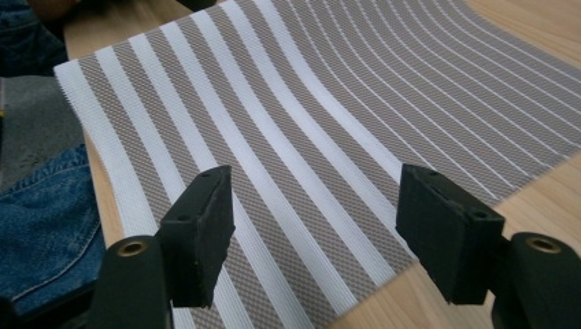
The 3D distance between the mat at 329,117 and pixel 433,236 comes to 127 millimeters.
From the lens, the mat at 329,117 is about 196 millimeters away.
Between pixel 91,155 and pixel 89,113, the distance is 27 millimeters.
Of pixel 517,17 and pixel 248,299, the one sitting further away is pixel 517,17.
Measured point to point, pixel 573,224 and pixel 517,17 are 185 millimeters apart.
